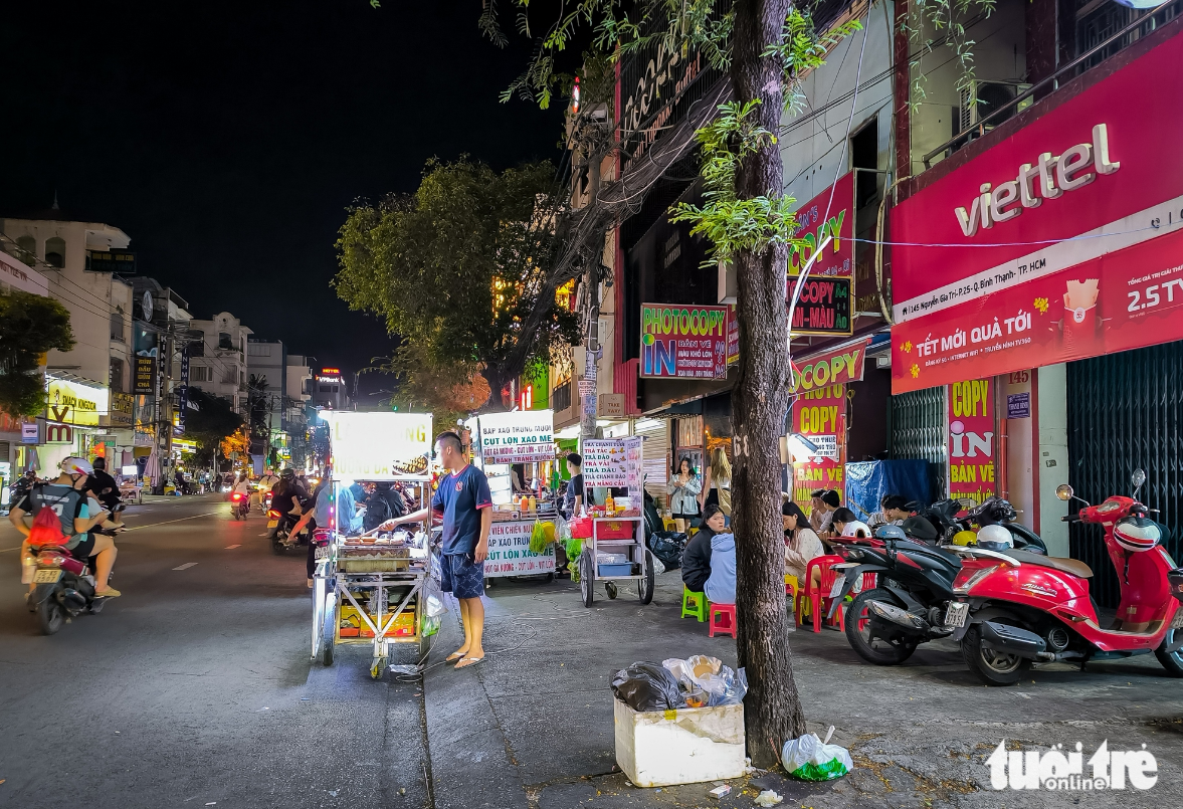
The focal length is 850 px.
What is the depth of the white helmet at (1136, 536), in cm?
638.3
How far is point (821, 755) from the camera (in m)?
4.434
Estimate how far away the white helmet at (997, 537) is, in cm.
669.9
